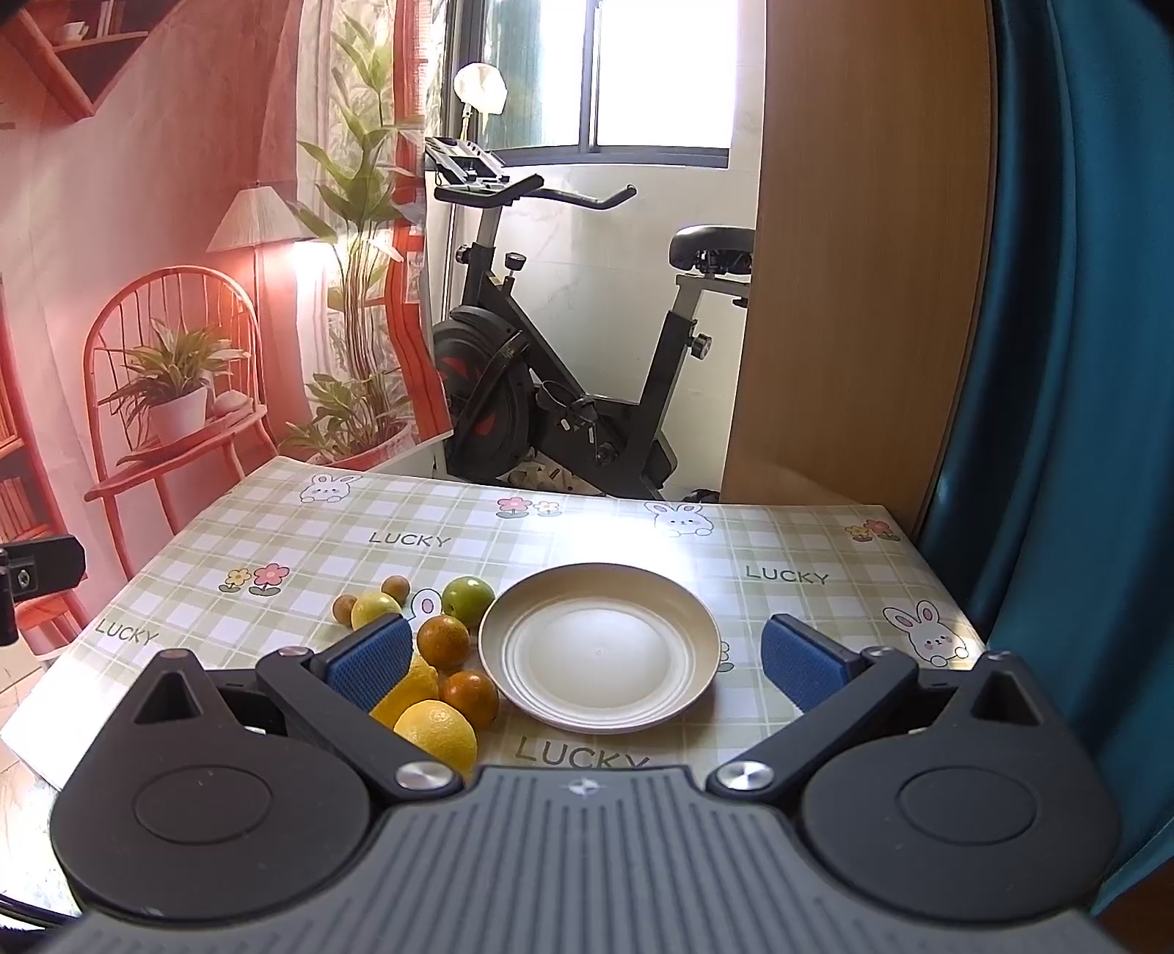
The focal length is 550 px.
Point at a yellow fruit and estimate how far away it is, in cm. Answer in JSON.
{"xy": [434, 726], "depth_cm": 30.7}
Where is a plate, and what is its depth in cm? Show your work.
Location: (593, 647)
Opposite edges: (479, 649), (720, 649)
Size in the image = 720 − 479 = 241 px
Actual size ≈ 18.9 cm
Distance from the camera = focal length × actual size / size in the image = 550 × 18.9 / 241 = 43.1 cm
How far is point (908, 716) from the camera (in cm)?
7.1
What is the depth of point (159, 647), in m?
0.380
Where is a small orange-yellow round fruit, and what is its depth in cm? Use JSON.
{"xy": [442, 641], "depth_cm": 39.5}
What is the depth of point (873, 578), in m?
0.521
